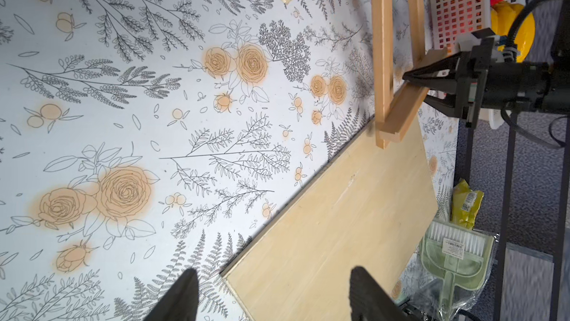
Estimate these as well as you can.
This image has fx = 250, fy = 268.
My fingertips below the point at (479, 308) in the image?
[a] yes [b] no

b

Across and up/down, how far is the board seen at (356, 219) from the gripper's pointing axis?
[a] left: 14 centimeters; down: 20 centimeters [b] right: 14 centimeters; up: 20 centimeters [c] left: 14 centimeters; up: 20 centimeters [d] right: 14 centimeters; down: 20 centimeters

d

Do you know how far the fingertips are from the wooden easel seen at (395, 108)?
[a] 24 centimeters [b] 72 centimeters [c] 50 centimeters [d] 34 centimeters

d

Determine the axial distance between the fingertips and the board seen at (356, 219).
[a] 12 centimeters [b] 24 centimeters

b

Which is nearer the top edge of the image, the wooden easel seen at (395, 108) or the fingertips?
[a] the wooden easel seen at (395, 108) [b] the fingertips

a

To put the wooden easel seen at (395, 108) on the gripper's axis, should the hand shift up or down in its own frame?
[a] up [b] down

b

